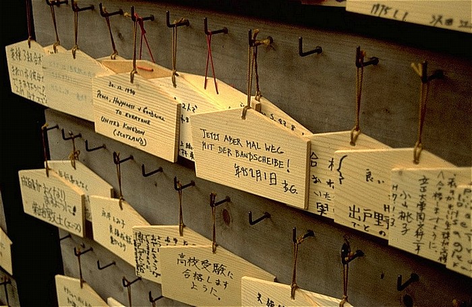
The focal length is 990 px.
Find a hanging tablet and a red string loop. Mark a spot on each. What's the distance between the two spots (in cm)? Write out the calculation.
Hanging tablet: pixel (252, 155), depth ≈ 99.4 cm
Red string loop: pixel (210, 60), depth ≈ 105.2 cm
Difference in the image plane ≈ 10.9 cm
Depth difference = 105.2 - 99.4 = 5.8 cm
Total distance = √(difference in the image plane² + depth difference²) = √(10.9² + 5.8²) = 12.3 cm
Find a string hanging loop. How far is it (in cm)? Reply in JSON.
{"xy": [422, 102], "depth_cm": 88.6}
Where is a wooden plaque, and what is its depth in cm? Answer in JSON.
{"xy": [241, 101], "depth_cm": 101.8}
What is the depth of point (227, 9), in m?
1.014
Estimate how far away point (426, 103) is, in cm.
89.6
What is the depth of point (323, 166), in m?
0.958
